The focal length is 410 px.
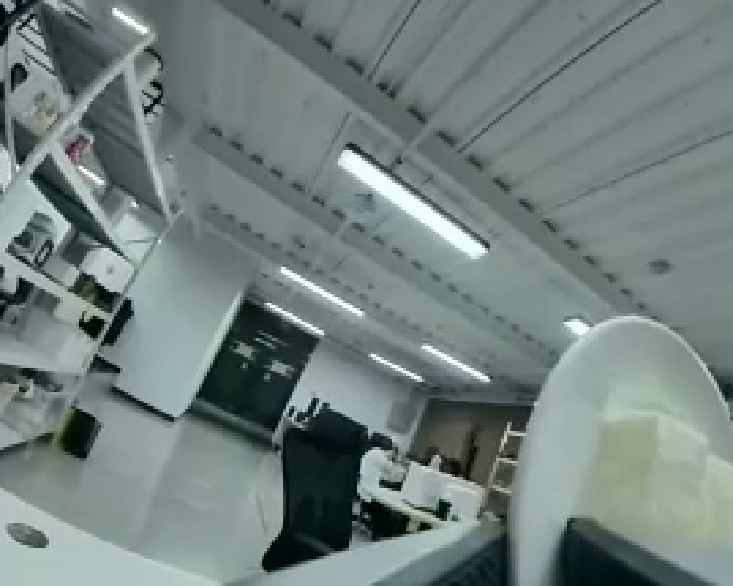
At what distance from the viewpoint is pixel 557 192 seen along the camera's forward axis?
7.476 ft

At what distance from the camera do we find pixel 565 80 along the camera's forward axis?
1643 mm

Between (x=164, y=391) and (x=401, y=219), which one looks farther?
(x=164, y=391)

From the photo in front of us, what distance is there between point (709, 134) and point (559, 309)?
2374 mm

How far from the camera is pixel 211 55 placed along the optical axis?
296.5 centimetres

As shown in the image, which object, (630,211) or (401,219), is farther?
(401,219)

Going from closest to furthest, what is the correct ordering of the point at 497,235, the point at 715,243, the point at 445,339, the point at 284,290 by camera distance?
the point at 715,243 < the point at 497,235 < the point at 445,339 < the point at 284,290

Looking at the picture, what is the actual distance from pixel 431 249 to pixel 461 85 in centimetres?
190.5

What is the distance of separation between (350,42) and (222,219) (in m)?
3.85

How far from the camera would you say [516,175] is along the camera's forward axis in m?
2.37

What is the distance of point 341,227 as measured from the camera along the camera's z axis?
12.555 feet

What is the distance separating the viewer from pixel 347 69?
7.642ft

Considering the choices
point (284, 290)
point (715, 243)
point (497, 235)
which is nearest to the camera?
point (715, 243)

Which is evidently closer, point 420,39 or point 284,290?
point 420,39

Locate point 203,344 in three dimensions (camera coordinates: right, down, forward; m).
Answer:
(-2.363, 0.704, 6.228)

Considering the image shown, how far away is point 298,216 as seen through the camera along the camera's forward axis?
4.13 metres

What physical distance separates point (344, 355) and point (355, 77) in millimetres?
4301

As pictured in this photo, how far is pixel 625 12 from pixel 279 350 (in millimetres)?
5969

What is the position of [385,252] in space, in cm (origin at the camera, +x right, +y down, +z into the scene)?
(18.1, -40.8, 422.9)

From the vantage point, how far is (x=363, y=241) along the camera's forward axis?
4191mm

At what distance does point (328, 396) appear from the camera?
591.7 centimetres

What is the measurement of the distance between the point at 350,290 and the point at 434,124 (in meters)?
3.47

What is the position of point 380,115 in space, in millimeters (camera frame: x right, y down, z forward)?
(34, -1007, 2351)
